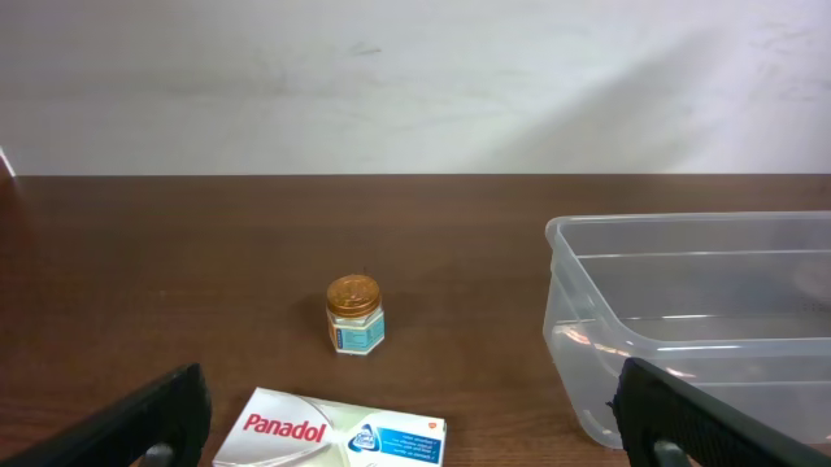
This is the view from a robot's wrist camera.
1. Does the container seen at (688, 326) appear somewhere other than right of the photo's centre? Return JSON.
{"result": "no"}
2. If a tag for the gripper must sit beside it facing the jar seen at (353, 315), should it go on the gripper's left or right side? Return JSON.
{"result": "left"}
